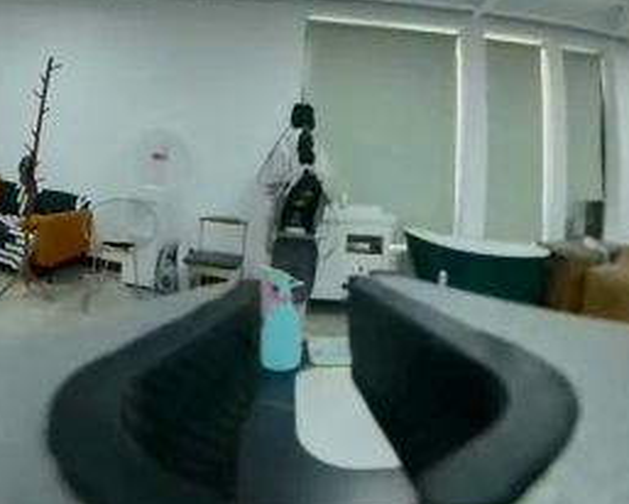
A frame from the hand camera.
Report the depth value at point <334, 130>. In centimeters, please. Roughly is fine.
Its depth is about 316 cm.
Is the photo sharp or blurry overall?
The photo is somewhat blurry, with little fine detail.
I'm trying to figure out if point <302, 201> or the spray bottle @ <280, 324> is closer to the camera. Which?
Looks like the spray bottle @ <280, 324>.
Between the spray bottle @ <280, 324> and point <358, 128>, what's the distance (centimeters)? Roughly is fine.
Roughly 277 cm in a straight line.
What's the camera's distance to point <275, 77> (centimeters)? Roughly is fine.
295 cm or so.
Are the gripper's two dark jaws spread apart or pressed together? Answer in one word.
Apart
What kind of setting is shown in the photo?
An indoor room with white walls
